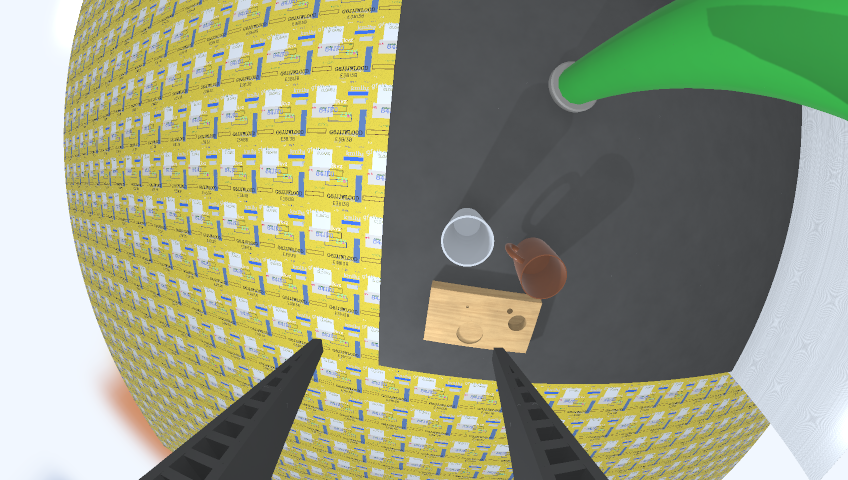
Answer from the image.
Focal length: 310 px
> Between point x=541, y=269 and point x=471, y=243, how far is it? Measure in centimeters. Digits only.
15.1
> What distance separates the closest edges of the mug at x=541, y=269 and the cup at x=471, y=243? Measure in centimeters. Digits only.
3.7
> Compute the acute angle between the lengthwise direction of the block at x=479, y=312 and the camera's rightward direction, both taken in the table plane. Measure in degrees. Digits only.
7
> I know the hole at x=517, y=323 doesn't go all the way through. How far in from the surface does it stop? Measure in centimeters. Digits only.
2.3
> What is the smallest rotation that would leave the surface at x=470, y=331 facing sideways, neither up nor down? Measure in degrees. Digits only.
90
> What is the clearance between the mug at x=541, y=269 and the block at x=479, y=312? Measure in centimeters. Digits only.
4.1
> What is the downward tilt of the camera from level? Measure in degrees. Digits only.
71
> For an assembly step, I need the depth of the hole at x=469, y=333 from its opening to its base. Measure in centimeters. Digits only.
0.5
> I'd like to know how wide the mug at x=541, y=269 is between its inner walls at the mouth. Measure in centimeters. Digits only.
7.3
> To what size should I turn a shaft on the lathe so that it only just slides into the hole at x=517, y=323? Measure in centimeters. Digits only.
3.6
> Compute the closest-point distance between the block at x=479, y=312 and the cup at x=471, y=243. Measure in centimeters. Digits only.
9.2
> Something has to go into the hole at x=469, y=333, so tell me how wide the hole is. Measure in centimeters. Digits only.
5.2
